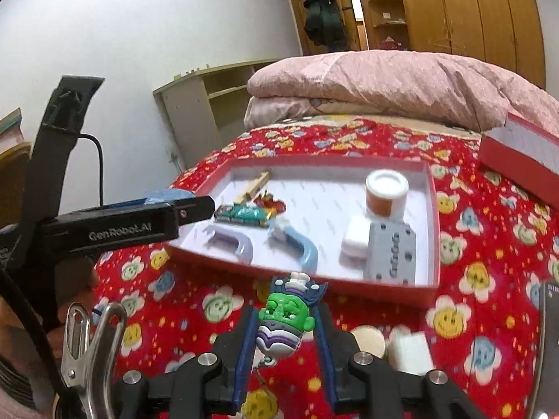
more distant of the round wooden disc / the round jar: The round jar
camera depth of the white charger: 13.6 cm
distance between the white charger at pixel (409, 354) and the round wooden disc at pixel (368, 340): 3.4 cm
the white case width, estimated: 2.2 cm
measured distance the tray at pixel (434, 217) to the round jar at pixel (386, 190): 5.4 cm
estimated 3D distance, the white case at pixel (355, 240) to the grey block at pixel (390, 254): 3.4 cm
